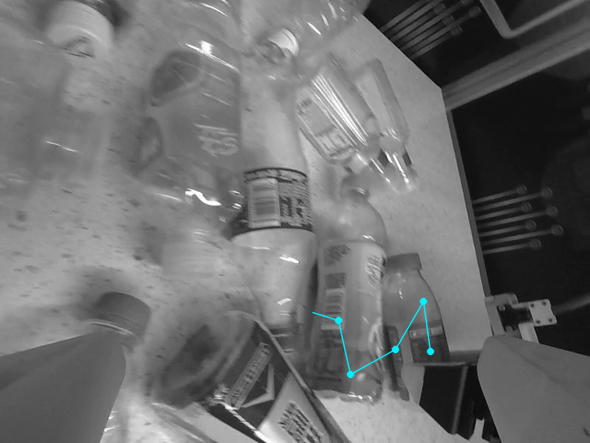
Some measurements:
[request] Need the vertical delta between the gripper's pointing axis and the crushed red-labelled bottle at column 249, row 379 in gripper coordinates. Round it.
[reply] Down by 3 inches
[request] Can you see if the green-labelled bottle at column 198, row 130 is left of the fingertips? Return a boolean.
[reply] True
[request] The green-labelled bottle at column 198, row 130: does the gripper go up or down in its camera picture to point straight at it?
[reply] Up
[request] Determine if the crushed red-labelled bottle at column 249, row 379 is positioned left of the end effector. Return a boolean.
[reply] True
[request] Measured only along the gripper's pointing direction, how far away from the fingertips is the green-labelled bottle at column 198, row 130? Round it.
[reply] About 6 inches
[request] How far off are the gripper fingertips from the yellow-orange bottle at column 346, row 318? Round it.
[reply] About 8 inches
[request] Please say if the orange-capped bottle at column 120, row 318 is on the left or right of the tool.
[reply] Left
